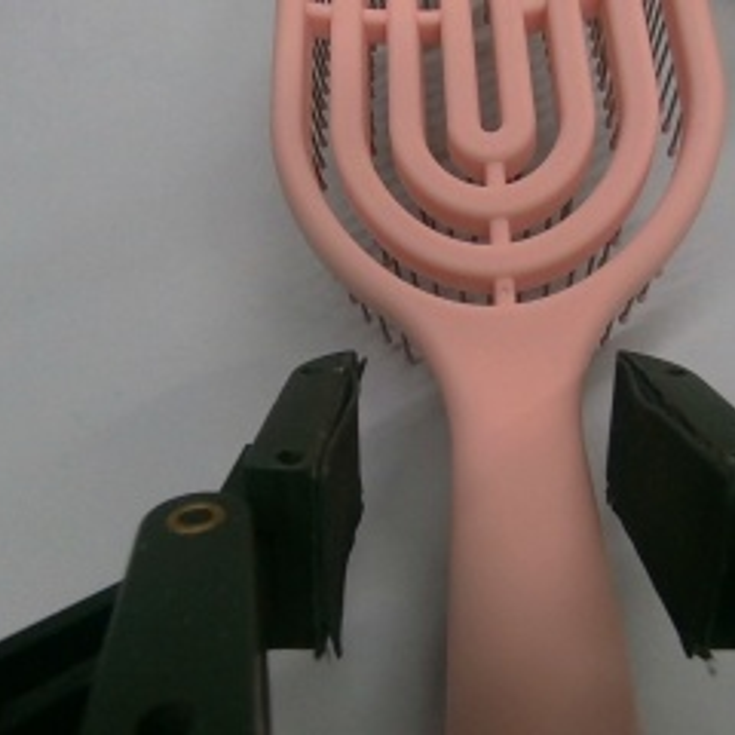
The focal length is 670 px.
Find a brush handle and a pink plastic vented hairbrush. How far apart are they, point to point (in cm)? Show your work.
Brush handle: pixel (540, 678), depth ≈ 6.9 cm
Pink plastic vented hairbrush: pixel (467, 173), depth ≈ 9.7 cm
Gap in the image plane ≈ 6.1 cm
Depth gap = 9.7 - 6.9 = 2.8 cm
Straight-line distance = sqrt(gap in the image plane^2 + depth gap^2) = sqrt(6.1^2 + 2.8^2) = 6.7 cm
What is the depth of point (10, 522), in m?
0.12
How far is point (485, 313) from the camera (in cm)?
8.9
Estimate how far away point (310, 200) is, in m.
0.10
